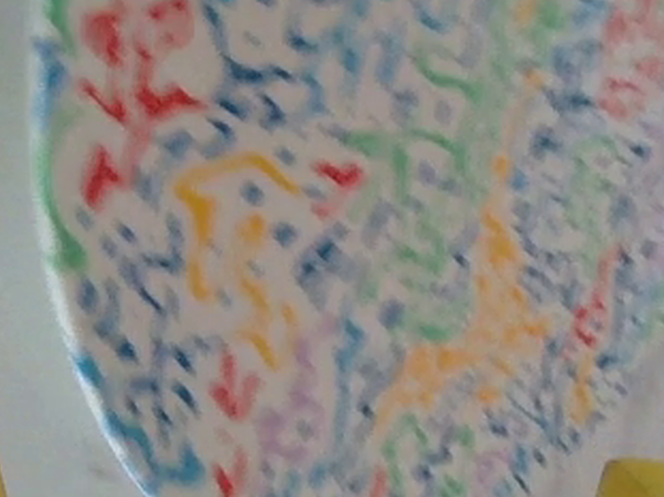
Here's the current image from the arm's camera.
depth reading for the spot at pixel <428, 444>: 213 millimeters.
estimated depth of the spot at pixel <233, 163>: 136 millimeters.
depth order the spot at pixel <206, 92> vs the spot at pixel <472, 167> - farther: The spot at pixel <472, 167>.
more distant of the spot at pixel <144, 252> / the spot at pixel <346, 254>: The spot at pixel <346, 254>.
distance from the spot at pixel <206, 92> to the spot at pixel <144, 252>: 26 millimeters.
